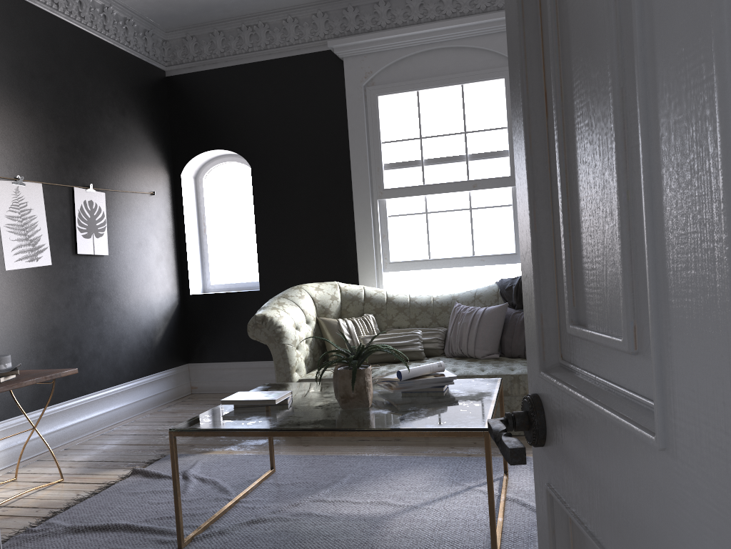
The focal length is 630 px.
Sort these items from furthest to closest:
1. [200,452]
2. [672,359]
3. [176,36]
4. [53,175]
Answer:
[176,36], [53,175], [200,452], [672,359]

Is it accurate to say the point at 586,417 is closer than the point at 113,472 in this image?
Yes

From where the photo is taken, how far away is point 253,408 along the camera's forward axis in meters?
3.21

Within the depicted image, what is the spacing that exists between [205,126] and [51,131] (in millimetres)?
1876

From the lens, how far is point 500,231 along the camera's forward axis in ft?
19.8

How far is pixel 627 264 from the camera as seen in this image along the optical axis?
63 cm

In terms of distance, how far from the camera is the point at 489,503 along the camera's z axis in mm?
2536

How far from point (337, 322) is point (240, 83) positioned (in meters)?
2.94

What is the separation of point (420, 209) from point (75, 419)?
361 cm

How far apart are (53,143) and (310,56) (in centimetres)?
264

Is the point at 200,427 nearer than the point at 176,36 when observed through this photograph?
Yes

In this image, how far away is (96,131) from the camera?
5.72 m

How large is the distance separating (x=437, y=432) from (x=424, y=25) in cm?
450

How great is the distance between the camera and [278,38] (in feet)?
21.3

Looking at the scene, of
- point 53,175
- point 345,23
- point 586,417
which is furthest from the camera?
point 345,23

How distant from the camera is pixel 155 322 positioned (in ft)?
21.1

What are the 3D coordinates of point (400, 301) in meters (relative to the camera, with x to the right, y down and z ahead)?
(0.32, 0.13, 5.68)

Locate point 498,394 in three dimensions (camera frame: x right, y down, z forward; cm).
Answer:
(67, 54, 319)

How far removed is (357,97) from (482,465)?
152 inches

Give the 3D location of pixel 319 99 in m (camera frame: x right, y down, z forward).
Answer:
(-0.47, -1.91, 6.45)

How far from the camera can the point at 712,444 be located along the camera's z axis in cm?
47

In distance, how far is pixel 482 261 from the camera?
19.9 feet

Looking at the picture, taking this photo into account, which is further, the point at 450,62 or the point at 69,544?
the point at 450,62
